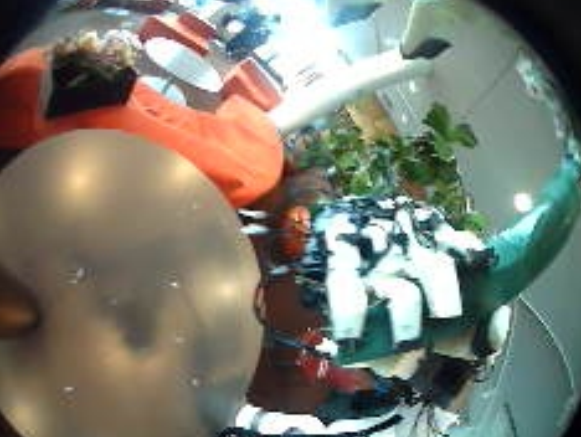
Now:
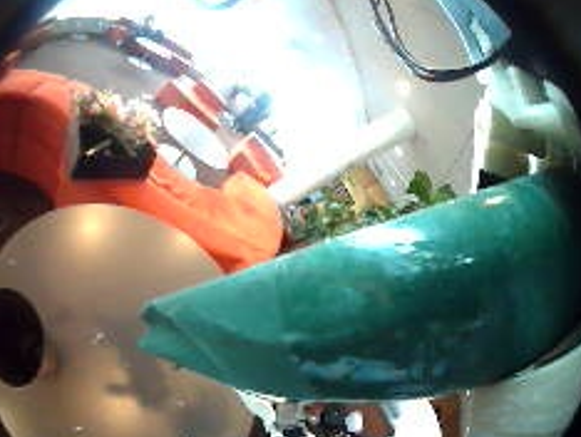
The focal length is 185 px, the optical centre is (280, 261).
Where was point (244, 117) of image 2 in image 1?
[238, 42]
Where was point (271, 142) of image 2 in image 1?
[269, 68]
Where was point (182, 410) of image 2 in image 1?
[182, 347]
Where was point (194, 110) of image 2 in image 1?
[181, 38]
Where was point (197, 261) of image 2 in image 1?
[194, 182]
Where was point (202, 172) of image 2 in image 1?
[192, 96]
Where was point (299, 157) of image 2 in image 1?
[299, 83]
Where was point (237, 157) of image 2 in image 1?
[231, 81]
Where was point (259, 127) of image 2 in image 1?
[255, 53]
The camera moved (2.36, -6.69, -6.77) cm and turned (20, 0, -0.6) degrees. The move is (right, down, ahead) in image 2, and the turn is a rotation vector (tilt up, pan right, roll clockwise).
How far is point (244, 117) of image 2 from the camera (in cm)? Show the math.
Match in image 1: (238, 42)
Lens distortion: too large to triangulate
Depth by eye ≈ 434.9 cm
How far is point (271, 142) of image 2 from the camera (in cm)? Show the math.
Match in image 1: (269, 68)
Lens distortion: too large to triangulate
Depth by eye ≈ 488.6 cm
